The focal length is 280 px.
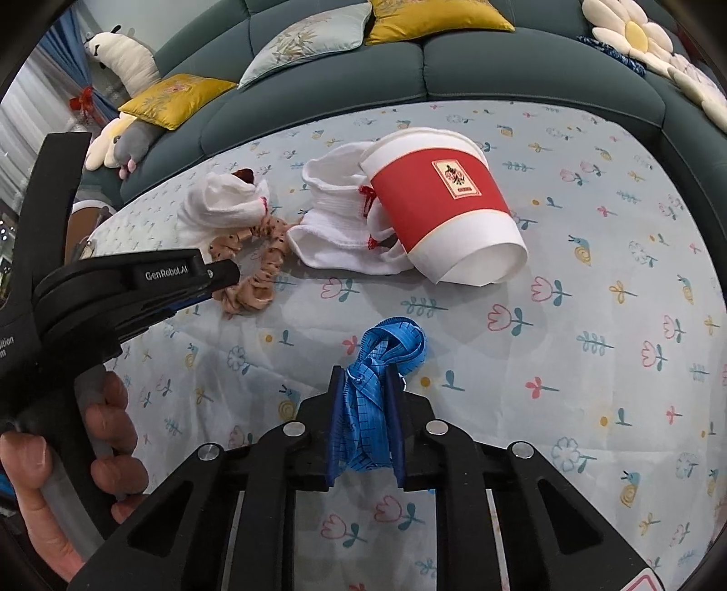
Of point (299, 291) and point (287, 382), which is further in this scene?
point (299, 291)

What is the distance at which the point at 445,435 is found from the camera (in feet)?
0.241

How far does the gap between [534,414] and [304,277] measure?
156 mm

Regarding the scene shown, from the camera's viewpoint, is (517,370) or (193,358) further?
(193,358)

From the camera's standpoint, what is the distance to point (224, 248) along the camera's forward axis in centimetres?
18.1

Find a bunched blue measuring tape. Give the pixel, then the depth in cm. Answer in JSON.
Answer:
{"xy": [386, 350], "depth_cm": 12.7}

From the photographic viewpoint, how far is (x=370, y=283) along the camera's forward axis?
16.4 cm

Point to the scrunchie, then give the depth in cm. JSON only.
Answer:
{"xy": [257, 284], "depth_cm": 17.3}

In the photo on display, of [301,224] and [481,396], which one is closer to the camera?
[481,396]

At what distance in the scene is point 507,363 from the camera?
0.122 meters

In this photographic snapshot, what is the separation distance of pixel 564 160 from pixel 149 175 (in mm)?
1265

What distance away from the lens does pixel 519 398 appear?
11.3cm

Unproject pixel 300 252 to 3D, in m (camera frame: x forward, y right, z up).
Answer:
(0.169, -0.040, 0.033)

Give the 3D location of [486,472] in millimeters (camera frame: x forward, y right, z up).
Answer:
(64, 34, -47)

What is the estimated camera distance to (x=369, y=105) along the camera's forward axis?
21.65 inches

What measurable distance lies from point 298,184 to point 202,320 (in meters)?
0.142

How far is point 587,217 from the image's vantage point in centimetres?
13.8

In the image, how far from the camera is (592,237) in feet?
0.431

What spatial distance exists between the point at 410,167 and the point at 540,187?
0.107m
